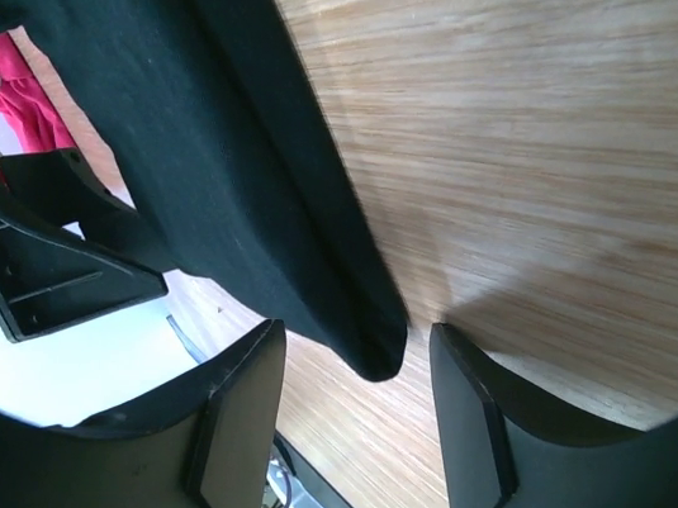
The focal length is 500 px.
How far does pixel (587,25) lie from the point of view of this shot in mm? 70 mm
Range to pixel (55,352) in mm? 807 mm
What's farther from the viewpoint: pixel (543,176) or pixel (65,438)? Pixel (543,176)
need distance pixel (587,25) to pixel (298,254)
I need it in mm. 107 mm
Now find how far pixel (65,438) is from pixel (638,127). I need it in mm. 82 mm
